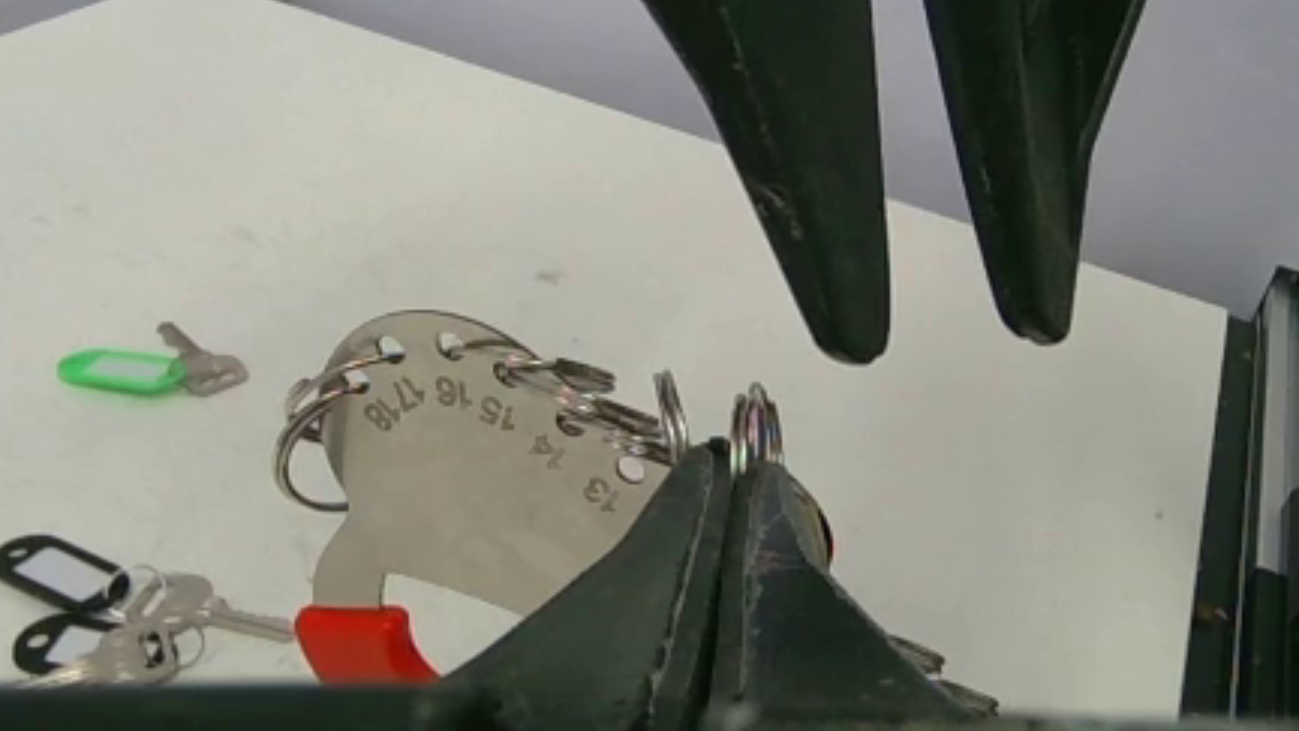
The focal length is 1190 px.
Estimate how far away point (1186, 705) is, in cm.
42.1
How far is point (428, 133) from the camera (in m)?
0.663
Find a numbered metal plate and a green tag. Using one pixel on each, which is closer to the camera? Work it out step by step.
Numbered metal plate: at (476, 491), depth ~ 16.7 cm
Green tag: at (124, 371), depth ~ 46.2 cm
Compare the depths: 16.7 < 46.2
Closer to the camera: numbered metal plate
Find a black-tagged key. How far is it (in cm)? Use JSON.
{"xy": [43, 567], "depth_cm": 38.2}
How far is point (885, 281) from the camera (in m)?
0.167
